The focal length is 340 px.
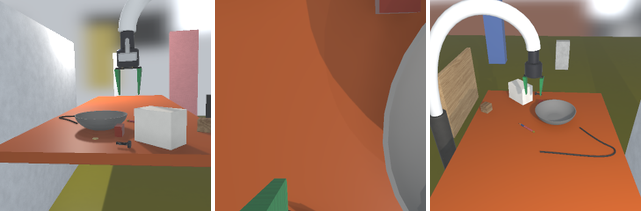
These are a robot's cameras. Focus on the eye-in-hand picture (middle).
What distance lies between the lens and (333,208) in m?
0.260

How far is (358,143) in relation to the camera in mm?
246

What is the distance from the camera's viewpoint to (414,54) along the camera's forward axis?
18.9 centimetres

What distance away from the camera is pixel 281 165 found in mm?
255

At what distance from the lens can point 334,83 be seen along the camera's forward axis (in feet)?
0.775

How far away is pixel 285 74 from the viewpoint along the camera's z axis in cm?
23.8

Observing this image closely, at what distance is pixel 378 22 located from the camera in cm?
22.4
